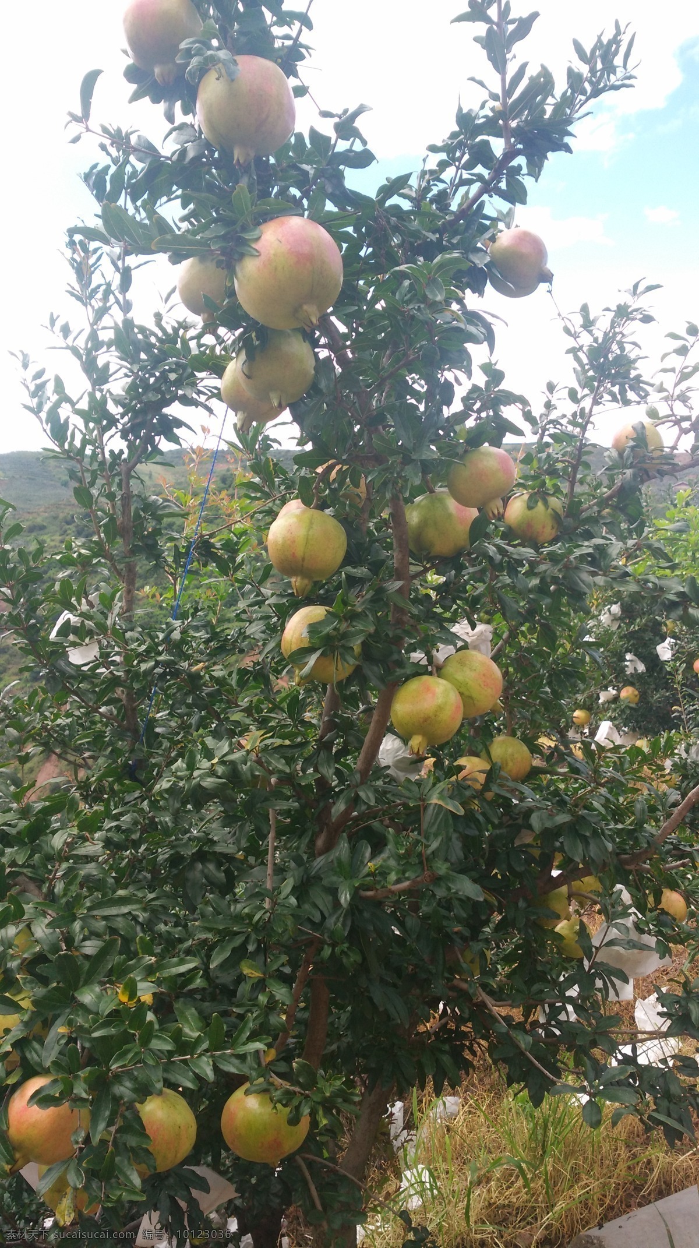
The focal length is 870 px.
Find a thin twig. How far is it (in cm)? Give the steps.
Pixel: (297, 992)
Edges: (277, 1052), (316, 937)
Span in the image = √((316 - 277)² + (1052 - 937)²) = 121 px
Real span ≈ 11.5 cm
Depth = focal length × real span / span in the image = 870 × 11.5 / 121 = 82.7 cm
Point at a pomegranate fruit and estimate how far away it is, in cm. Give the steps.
Pixel: (290, 275)
Edges: (266, 324), (315, 221)
Span in the image = √((315 - 266)² + (324 - 221)²) = 114 px
Real span ≈ 8.5 cm
Depth = focal length × real span / span in the image = 870 × 8.5 / 114 = 64.9 cm
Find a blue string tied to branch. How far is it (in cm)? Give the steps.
Pixel: (179, 599)
Edges: (131, 776), (226, 412)
Span in the image = √((226 - 131)² + (776 - 412)²) = 376 px
Real span ≈ 45.7 cm
Depth = focal length × real span / span in the image = 870 × 45.7 / 376 = 105.7 cm
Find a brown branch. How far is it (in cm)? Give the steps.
Pixel: (388, 691)
Edges: (331, 849), (401, 497)
Span in the image = √((401 - 331)² + (849 - 497)²) = 359 px
Real span ≈ 35.4 cm
Depth = focal length × real span / span in the image = 870 × 35.4 / 359 = 85.8 cm
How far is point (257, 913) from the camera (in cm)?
75.4
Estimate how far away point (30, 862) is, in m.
0.74
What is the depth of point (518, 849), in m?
0.99
